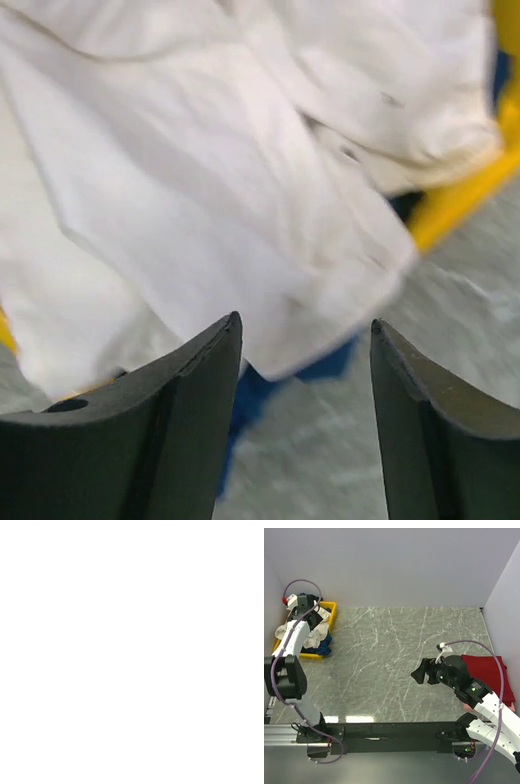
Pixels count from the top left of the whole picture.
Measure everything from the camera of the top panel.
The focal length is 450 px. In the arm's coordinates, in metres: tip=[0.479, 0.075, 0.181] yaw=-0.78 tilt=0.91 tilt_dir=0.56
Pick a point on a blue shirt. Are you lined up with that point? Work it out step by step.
Blue shirt: at (251, 392)
Spot straight below the gripper: (269, 309)
Offset right in the image ≈ -0.007 m
Offset up in the image ≈ -0.046 m
Image right, in the arm's axes = (cos(yaw), sin(yaw)) = (cos(-0.78), sin(-0.78)) = (0.711, -0.703)
Image up, in the arm's axes = (-sin(yaw), cos(yaw)) = (0.703, 0.711)
Move = offset right × image right + offset up × image up = -0.007 × (0.711, -0.703) + (-0.046) × (0.703, 0.711) = (-0.037, -0.028) m
Target = tip + move = (0.479, 0.075) + (-0.037, -0.028) = (0.442, 0.047) m
Distance to move = √((-0.037)² + (-0.028)²) = 0.046 m
Lined up (within 0.02 m)? 0.046 ≥ 0.02, so no
